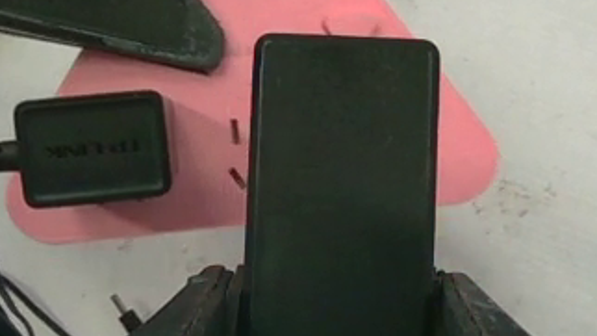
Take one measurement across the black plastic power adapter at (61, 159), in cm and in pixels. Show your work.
Physical span ≈ 2.5 cm
Endpoints: (56, 100), (66, 205)
Span in the image = √((66 - 56)² + (205 - 100)²) = 105 px
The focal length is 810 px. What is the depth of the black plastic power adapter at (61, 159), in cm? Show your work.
Depth = focal length · physical span / span in the image = 810 · 2.5 / 105 = 19.3 cm
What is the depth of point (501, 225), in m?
0.370
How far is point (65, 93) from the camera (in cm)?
23.7
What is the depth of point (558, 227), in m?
0.365
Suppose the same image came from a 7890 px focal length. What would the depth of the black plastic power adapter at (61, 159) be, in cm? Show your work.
Depth = focal length · physical span / span in the image = 7890 · 2.5 / 105 = 187.9 cm
